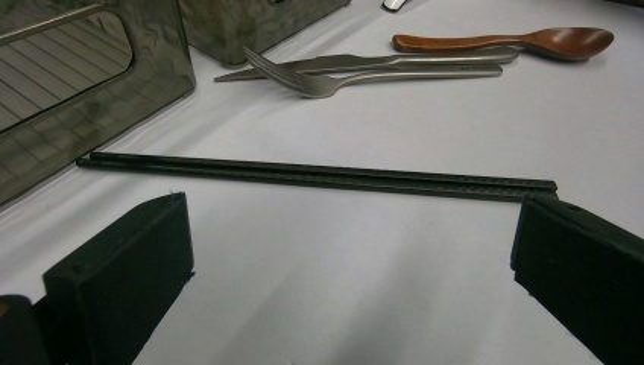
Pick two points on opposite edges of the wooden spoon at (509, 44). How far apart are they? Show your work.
Real size ≈ 17.4 cm
Opposite edges: (394, 44), (609, 44)
Apparent size = 609 - 394 = 215 px
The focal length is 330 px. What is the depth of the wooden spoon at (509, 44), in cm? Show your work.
Distance from the camera = focal length · real size / apparent size = 330 · 17.4 / 215 = 26.7 cm
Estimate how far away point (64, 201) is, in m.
0.15
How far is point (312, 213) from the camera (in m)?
0.16
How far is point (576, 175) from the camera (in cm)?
19.1
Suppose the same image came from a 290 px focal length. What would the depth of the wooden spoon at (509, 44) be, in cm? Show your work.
Distance from the camera = focal length · real size / apparent size = 290 · 17.4 / 215 = 23.5 cm
